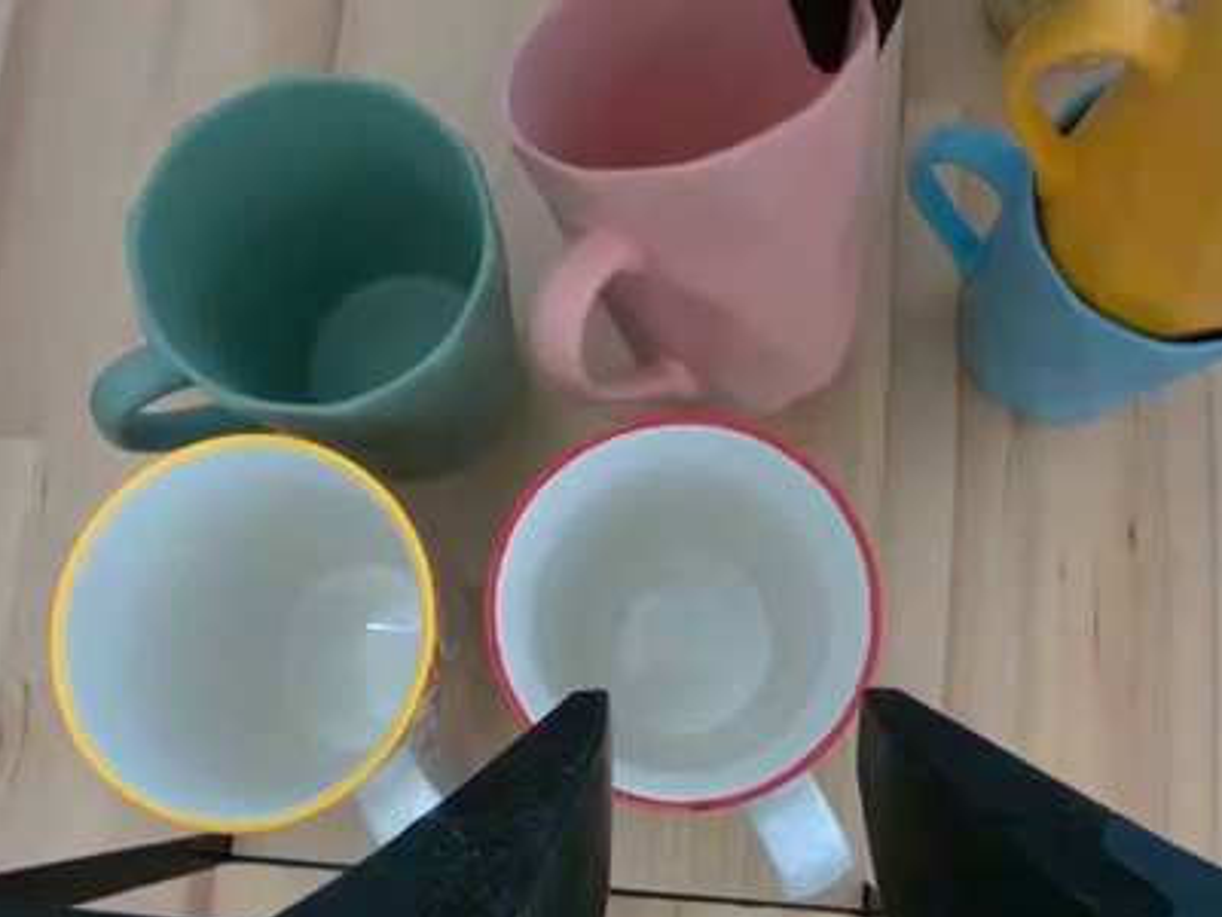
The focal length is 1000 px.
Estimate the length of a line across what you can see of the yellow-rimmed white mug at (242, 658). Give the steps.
Actual size ≈ 8.4 cm
Edge pixels: (242, 435), (242, 832)
Apparent size = 832 − 435 = 397 px
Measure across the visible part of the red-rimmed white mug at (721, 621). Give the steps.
Actual size ≈ 8.1 cm
Edge pixels: (620, 799), (811, 465)
Apparent size = √((811 − 620)² + (799 − 465)²) = 385 px
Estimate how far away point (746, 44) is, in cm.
24.8
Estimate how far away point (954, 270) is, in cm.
38.2
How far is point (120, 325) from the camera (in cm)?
38.2
